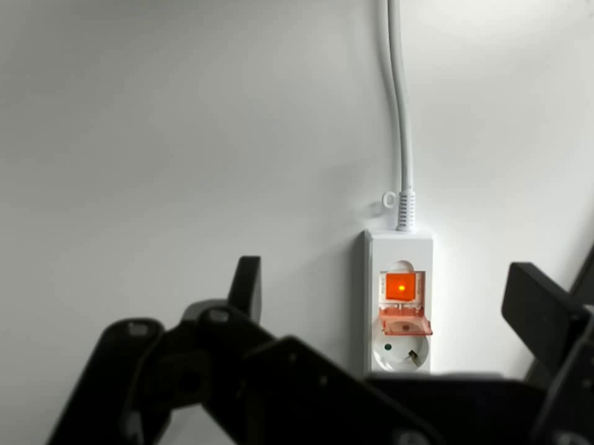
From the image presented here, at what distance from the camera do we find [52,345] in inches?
15.52

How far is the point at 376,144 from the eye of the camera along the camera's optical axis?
14.10 inches

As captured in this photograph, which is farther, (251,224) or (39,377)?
(39,377)

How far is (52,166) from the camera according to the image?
1.222 feet

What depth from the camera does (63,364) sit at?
0.396 metres

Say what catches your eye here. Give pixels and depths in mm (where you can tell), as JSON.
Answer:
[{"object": "main switch", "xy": [401, 286], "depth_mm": 348}, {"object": "clear red flip cover", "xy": [406, 324]}]

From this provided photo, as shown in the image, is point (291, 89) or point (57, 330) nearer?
point (291, 89)

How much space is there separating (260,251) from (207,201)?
2.32 inches

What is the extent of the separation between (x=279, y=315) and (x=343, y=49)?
0.220m

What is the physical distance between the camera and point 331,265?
0.373 meters

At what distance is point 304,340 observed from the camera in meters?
0.383

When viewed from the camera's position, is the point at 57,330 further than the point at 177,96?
Yes

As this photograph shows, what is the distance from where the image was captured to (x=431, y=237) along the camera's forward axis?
34.3cm

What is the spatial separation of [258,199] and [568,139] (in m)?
0.247

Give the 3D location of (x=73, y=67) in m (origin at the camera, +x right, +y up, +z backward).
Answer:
(-0.176, 0.123, -0.360)

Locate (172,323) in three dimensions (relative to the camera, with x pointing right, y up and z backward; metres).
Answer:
(-0.106, -0.086, -0.387)

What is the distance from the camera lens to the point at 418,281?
1.141 feet
